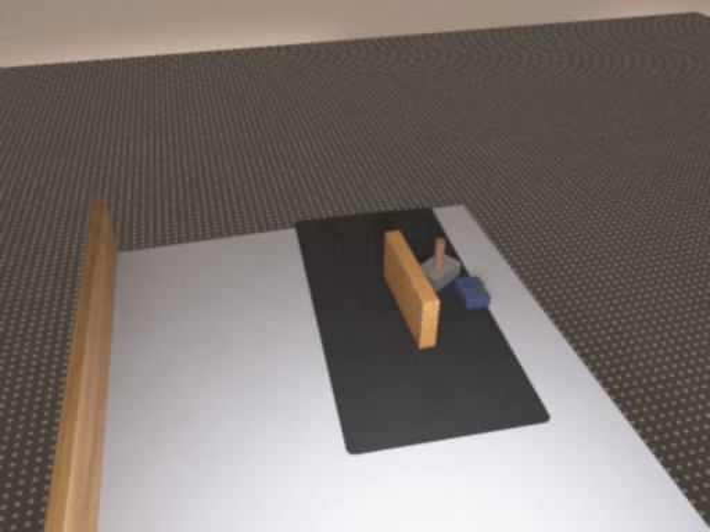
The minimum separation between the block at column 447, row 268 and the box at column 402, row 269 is 1 inch.
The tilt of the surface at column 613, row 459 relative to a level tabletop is 0°.
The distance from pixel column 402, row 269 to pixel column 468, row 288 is 6 inches.
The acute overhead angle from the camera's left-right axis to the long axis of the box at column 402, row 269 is 75°.
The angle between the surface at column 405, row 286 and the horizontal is 89°.
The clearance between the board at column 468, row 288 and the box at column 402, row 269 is 4 inches.
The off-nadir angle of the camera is 53°.
